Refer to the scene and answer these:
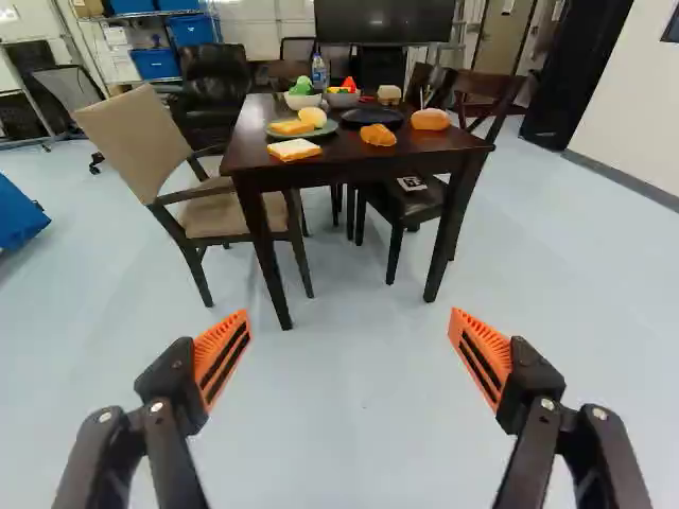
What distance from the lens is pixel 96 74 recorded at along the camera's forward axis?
3115 millimetres

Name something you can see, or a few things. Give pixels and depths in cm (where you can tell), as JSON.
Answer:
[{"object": "probable croissant", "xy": [379, 135], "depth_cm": 75.4}, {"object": "bench", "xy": [247, 145], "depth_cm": 75.5}, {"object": "black plate", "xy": [372, 115]}]

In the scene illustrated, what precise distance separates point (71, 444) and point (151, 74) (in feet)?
13.38

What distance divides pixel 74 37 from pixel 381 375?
210.66 inches

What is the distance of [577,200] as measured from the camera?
2.10 m

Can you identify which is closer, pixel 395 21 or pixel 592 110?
pixel 592 110

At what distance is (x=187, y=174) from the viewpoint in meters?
2.41

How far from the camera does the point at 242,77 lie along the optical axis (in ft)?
9.37

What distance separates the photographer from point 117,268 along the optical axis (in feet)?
4.79

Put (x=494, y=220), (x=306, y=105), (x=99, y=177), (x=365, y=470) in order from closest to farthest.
(x=365, y=470), (x=306, y=105), (x=494, y=220), (x=99, y=177)

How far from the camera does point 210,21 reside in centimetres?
281.9

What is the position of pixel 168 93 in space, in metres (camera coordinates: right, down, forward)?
(-2.349, -2.232, 3.218)

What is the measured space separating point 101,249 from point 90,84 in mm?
1655

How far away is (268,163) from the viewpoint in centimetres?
65.5

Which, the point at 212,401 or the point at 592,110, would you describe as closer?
the point at 212,401

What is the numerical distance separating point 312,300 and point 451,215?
750 mm

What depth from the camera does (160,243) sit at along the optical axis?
5.336 ft

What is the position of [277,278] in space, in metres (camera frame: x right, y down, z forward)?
(-0.272, 0.048, 0.961)
